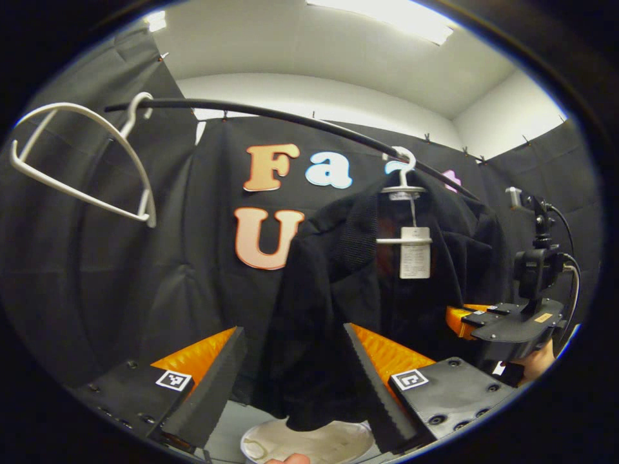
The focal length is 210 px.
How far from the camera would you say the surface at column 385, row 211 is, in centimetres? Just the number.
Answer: 32.3
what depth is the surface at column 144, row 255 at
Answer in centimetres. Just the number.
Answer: 62.1
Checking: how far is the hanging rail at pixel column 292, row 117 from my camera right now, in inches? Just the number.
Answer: 9.8
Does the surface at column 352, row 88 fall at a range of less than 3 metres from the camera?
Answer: Yes
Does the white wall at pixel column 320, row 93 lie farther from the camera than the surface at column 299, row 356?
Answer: Yes
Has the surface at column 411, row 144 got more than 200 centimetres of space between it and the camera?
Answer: No
